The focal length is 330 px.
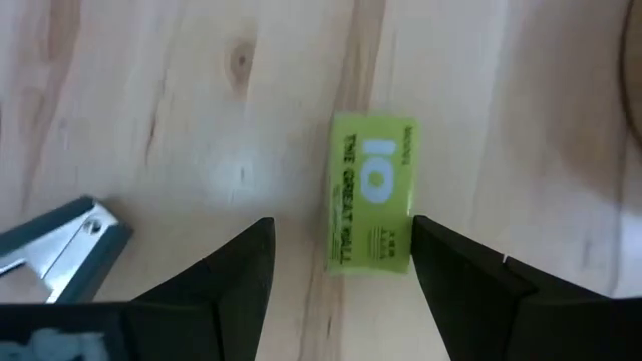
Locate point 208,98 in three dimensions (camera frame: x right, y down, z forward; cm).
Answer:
(-3.8, -2.8, 11.2)

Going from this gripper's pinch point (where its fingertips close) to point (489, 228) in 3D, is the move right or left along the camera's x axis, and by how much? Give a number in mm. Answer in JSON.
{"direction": "right", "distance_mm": 49}

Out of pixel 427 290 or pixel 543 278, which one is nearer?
pixel 543 278

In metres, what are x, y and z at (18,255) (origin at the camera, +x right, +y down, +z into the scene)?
(-0.089, 0.023, 0.096)

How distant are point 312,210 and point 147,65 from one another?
76mm

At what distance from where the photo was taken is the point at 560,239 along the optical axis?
0.114 metres

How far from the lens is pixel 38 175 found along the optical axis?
0.112 meters

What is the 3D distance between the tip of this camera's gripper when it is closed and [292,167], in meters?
0.030

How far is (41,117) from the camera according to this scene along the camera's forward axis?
112mm

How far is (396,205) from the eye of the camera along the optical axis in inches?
3.99

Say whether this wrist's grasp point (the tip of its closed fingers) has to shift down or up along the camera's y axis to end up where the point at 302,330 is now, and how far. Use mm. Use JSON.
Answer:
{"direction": "down", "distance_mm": 34}

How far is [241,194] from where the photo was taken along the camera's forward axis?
0.370ft

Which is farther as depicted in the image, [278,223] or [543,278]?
[278,223]

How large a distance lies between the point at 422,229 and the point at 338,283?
36 mm

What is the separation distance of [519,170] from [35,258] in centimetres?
15.8

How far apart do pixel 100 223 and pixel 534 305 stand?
0.118 m

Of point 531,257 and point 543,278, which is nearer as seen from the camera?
point 543,278

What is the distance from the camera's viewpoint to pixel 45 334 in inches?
1.34

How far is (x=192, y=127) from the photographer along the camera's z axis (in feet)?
0.369

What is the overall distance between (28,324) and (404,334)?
10.7 cm

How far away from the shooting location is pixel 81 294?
0.323 feet

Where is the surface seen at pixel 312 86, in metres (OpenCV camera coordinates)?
(-0.002, -0.032, 0.113)

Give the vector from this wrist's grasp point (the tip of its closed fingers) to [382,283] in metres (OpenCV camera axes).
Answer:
(0.012, 0.018, 0.004)

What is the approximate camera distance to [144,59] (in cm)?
11.2
